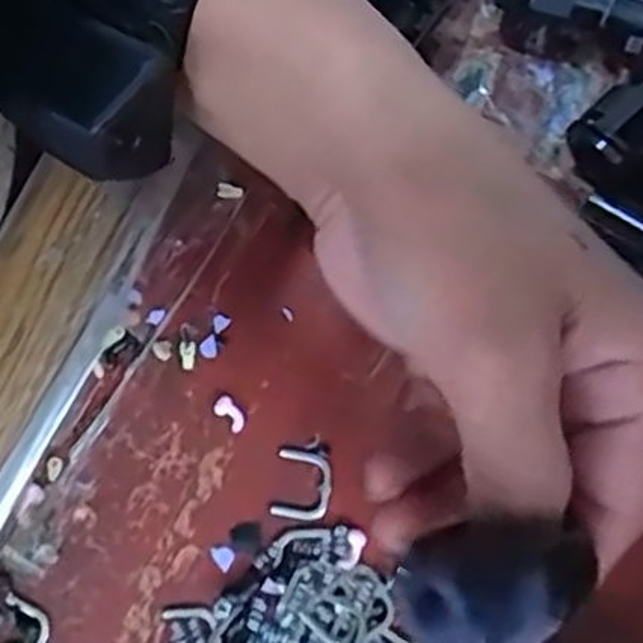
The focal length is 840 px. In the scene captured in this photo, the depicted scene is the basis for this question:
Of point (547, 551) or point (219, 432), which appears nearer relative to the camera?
point (547, 551)

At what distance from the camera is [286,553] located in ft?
0.837

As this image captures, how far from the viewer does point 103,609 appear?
0.255 metres

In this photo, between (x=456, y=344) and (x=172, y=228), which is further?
(x=172, y=228)

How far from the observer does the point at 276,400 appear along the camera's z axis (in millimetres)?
263

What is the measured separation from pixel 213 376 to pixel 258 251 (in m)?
0.042

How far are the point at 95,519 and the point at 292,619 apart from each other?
6.4 cm

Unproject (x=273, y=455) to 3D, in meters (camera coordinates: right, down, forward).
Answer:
(-0.015, 0.039, 0.260)

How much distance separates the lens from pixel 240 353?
0.265 m

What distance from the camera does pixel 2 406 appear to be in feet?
0.808

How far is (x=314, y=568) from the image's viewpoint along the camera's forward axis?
25.4cm

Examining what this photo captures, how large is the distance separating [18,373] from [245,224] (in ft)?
0.270

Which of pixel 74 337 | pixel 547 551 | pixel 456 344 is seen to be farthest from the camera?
pixel 74 337

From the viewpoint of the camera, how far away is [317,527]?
256 millimetres

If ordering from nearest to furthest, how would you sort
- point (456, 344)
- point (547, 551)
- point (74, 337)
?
point (456, 344), point (547, 551), point (74, 337)

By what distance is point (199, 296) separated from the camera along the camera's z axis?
266mm

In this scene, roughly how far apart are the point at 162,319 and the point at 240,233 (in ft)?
0.121

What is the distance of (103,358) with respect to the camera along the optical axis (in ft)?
0.857

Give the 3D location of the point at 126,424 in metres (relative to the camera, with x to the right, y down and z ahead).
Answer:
(-0.060, 0.031, 0.261)

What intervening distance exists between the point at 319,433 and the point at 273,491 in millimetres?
21

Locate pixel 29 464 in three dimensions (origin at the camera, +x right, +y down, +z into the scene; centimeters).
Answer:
(-8.4, 4.0, 24.5)

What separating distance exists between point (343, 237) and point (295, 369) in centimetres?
7.8

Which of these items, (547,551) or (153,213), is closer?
(547,551)
